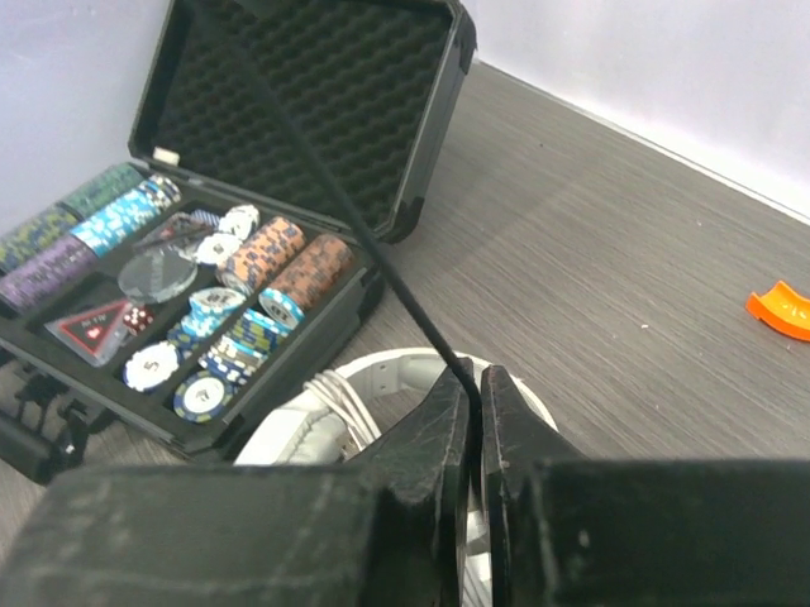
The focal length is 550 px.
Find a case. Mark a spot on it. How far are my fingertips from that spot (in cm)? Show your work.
Where the fingertips would meet: at (474, 376), depth ≈ 14.9 cm
Case: at (363, 60), depth ≈ 49.8 cm
Ahead = object depth − fingertip depth = 49.8 − 14.9 = 34.9 cm
Right of the fingertips ≈ -10.8 cm
Down from the fingertips ≈ -24.7 cm
Straight-line distance = √(ahead² + right² + down²) = √(34.9² + (-10.8)² + (-24.7)²) = 44.1 cm
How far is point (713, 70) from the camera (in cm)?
54.8
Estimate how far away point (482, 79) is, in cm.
74.5
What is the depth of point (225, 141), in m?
0.546
